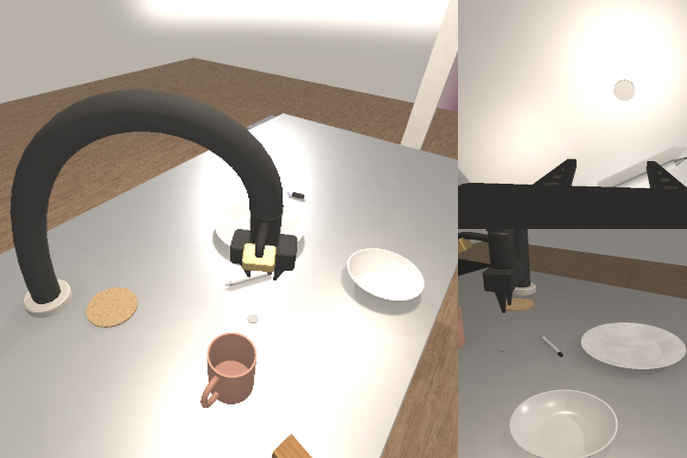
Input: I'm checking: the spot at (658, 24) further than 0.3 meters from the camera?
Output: no
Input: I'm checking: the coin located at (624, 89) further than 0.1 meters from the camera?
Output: yes
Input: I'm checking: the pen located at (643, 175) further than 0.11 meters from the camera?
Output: yes
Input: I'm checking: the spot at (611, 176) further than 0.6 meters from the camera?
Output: no
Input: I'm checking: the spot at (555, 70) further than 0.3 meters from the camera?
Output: no
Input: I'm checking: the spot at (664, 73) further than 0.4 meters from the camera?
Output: no
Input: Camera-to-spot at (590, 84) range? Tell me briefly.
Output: Looks like 0.221 meters.
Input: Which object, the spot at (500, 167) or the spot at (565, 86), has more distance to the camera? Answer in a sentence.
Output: The more distant is the spot at (500, 167).
